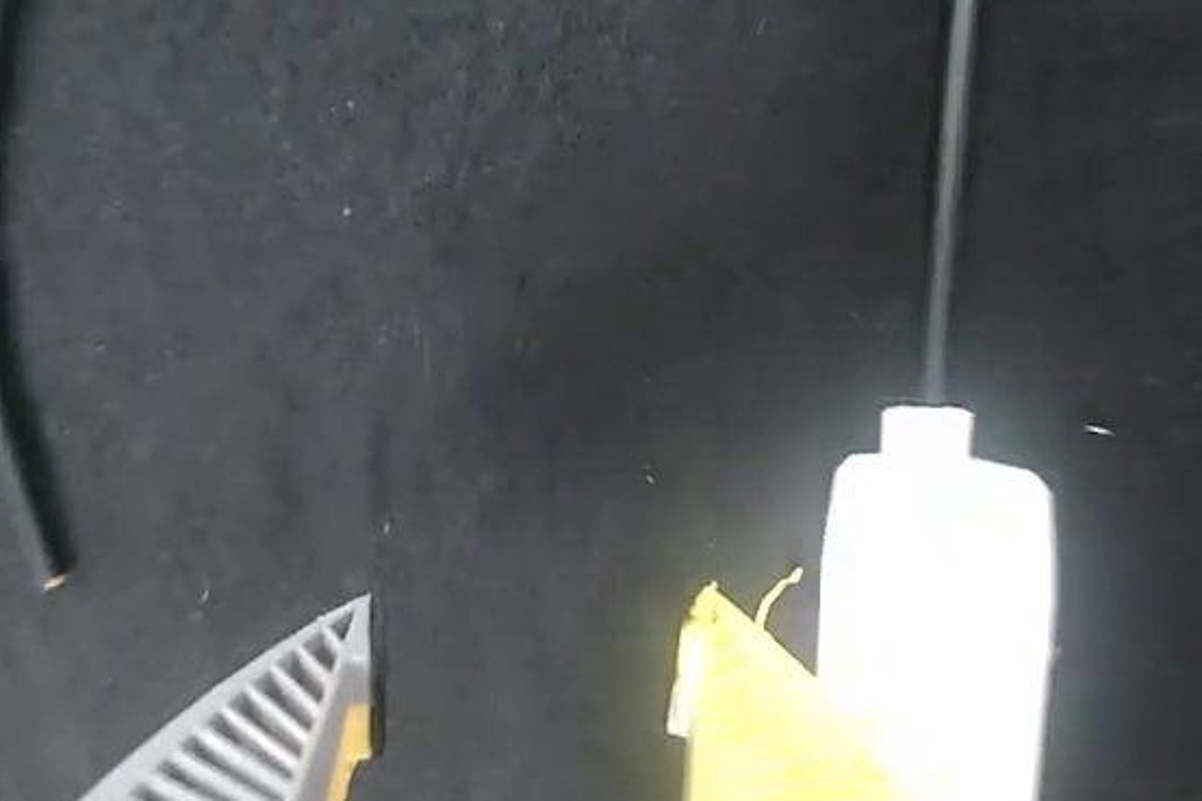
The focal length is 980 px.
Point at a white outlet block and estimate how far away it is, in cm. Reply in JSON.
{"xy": [940, 634], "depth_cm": 15.0}
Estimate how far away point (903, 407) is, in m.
0.145
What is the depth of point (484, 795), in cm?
16.6
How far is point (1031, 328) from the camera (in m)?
0.142
